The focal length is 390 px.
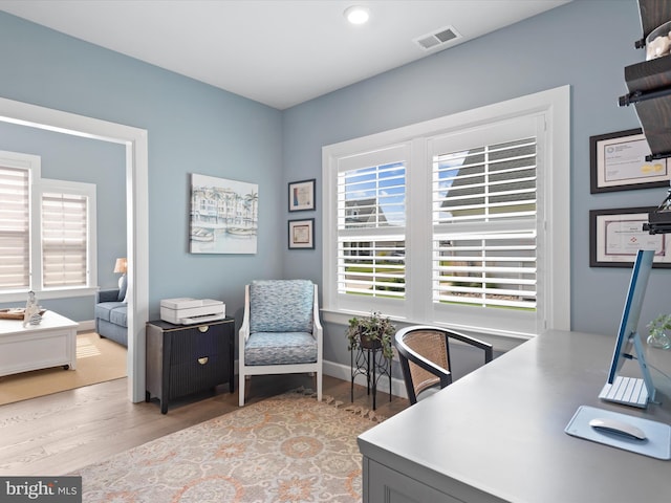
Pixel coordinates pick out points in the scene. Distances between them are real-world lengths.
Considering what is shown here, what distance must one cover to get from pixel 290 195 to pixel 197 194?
1.01m

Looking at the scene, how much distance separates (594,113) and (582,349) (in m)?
1.44

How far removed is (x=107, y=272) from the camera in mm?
6285

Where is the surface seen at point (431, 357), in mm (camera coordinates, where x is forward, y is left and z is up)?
(2055, -505, -560)

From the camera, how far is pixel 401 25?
2.70m

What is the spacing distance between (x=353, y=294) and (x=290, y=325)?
654mm

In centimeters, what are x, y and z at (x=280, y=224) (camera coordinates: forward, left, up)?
(432, 61, 30)

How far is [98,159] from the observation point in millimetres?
6141

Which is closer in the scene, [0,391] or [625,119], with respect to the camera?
[625,119]

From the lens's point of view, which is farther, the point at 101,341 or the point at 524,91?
the point at 101,341

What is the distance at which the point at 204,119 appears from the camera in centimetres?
365

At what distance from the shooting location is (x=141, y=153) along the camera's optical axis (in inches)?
127

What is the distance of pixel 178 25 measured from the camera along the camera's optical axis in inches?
107

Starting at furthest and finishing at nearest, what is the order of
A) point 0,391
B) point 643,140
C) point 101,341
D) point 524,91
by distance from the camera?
point 101,341
point 0,391
point 524,91
point 643,140

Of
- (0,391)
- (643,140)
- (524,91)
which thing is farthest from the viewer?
(0,391)

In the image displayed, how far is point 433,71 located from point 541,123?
0.97 m

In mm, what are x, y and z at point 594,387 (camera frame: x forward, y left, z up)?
(1323, -879, -460)

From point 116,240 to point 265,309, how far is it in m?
4.10

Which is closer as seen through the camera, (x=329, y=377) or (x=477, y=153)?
(x=477, y=153)

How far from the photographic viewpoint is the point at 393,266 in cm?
338

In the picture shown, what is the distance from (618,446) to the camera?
0.91m

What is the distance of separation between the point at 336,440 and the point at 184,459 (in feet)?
3.03

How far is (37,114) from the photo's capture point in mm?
2688
